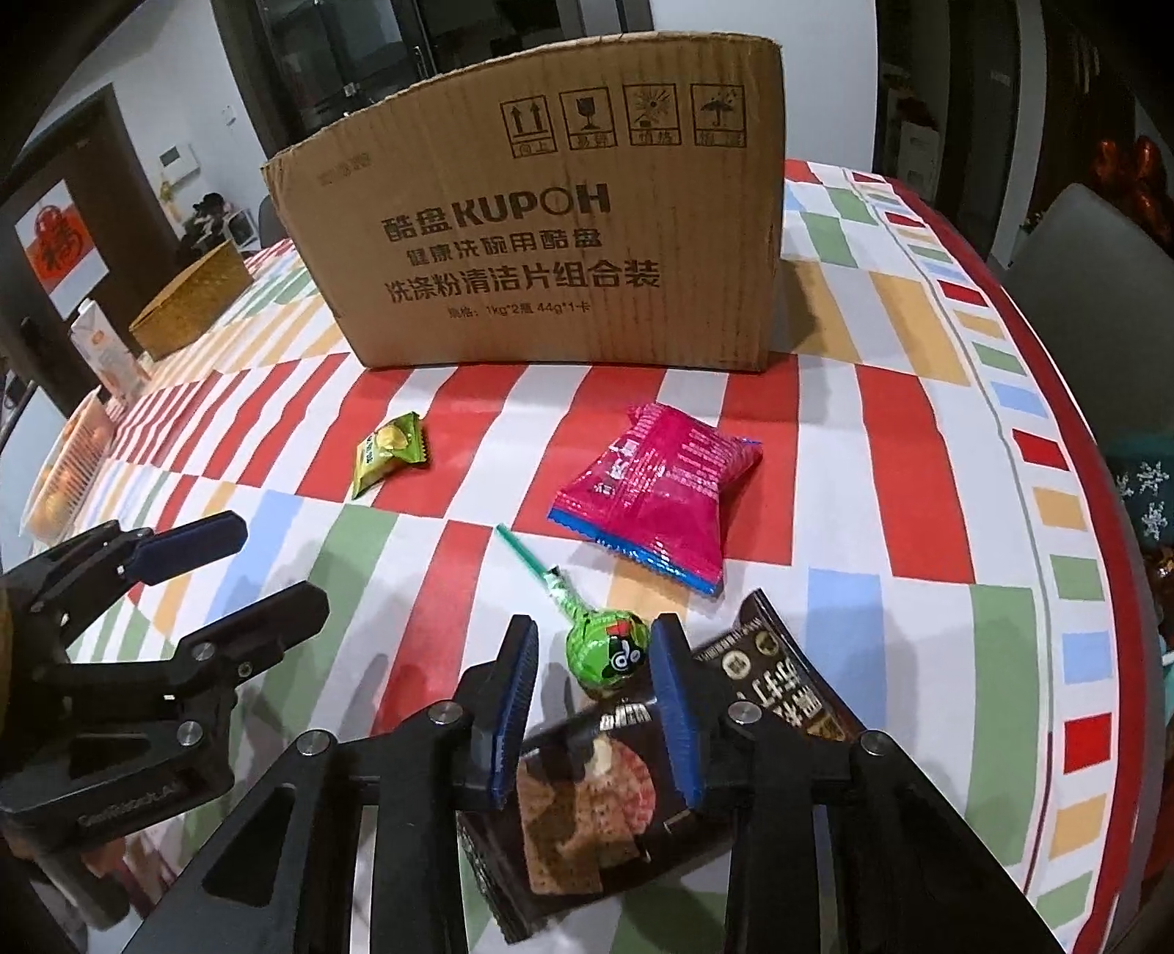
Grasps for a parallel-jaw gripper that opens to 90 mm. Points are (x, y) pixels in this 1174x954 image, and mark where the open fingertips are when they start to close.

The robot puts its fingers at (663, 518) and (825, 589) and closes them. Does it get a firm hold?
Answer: No

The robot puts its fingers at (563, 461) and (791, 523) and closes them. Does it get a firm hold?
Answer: Yes

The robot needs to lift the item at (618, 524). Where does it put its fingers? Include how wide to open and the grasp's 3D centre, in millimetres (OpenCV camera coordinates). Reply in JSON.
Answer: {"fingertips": [[582, 463], [768, 528]], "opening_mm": 74, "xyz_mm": [28, -4, 161]}

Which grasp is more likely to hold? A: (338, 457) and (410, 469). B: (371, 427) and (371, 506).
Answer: B

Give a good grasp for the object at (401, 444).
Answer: [[360, 434], [384, 498]]

